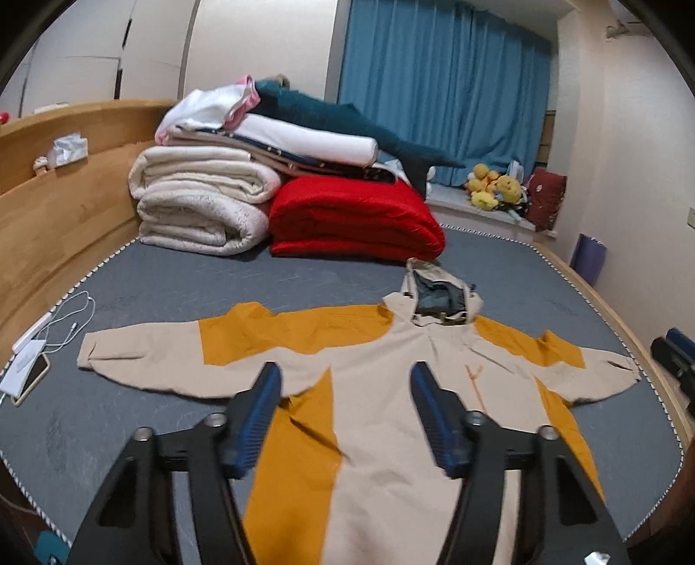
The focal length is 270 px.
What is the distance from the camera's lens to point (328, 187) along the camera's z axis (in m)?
0.77

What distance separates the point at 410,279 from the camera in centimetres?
74.1

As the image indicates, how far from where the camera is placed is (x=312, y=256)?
890mm

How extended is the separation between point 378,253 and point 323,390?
563 millimetres

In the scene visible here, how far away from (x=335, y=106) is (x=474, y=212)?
901 millimetres

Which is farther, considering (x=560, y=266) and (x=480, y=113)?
(x=480, y=113)

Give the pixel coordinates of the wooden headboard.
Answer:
(65, 209)

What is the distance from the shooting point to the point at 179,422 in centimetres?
34.1

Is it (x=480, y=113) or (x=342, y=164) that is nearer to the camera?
(x=342, y=164)

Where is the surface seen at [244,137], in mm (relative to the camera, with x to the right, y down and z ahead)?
(-334, -520, 738)

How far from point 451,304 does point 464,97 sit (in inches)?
72.36

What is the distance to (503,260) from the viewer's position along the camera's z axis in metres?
1.08

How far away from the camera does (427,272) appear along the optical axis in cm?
82.6

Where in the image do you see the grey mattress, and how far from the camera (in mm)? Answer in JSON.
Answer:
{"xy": [152, 300], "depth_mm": 584}

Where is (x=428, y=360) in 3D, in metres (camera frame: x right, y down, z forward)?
(0.169, 0.136, 0.517)

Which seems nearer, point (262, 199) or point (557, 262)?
point (262, 199)

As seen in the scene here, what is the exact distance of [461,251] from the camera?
1089mm

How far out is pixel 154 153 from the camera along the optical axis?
68.7cm

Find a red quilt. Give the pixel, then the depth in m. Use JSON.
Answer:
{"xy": [352, 222], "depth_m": 0.789}

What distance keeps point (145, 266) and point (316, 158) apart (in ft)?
2.23
